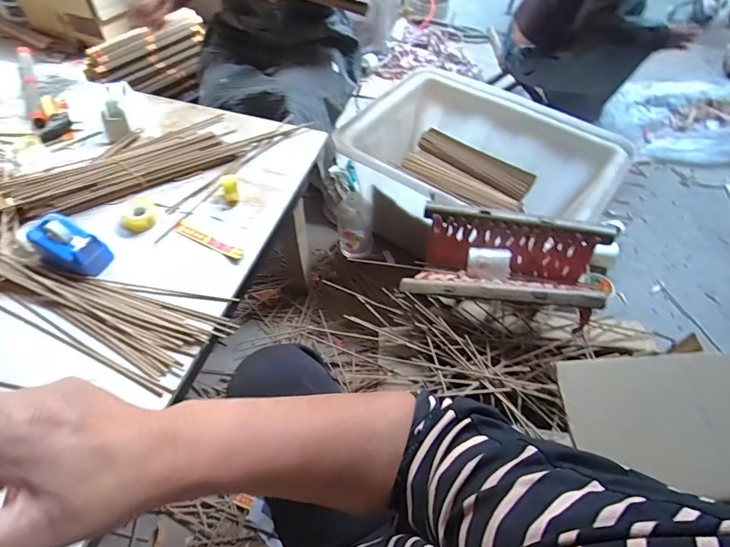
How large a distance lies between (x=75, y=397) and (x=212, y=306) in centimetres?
35.9

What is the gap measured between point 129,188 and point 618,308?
1.133 metres

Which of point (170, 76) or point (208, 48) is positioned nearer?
point (208, 48)

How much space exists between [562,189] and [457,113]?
1.116ft

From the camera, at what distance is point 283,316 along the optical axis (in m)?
1.024

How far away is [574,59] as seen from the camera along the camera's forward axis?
1.347 m

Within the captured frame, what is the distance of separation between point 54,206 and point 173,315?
0.902ft

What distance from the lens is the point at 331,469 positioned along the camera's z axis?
0.260 meters

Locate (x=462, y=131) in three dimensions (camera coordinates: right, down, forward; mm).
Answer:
(266, -394, 1184)

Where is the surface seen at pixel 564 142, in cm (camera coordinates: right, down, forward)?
(47.8, -31.7, 104.8)

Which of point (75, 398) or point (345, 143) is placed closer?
point (75, 398)

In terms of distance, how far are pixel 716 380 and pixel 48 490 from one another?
634 millimetres

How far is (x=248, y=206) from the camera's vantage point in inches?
25.75

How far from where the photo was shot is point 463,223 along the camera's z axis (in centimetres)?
77.6

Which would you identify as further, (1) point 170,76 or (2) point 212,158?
(1) point 170,76

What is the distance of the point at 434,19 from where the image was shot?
1978 mm

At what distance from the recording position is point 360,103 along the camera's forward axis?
4.065 ft

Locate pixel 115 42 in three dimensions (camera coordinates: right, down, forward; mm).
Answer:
(-651, -603, 1048)

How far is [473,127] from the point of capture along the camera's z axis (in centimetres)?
116.3

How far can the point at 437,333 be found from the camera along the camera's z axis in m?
0.716

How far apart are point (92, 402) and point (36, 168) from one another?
2.213 feet

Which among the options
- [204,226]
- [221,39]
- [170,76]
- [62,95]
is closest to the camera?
[204,226]

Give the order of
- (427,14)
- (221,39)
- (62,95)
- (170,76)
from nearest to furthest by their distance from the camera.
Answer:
(62,95), (221,39), (170,76), (427,14)
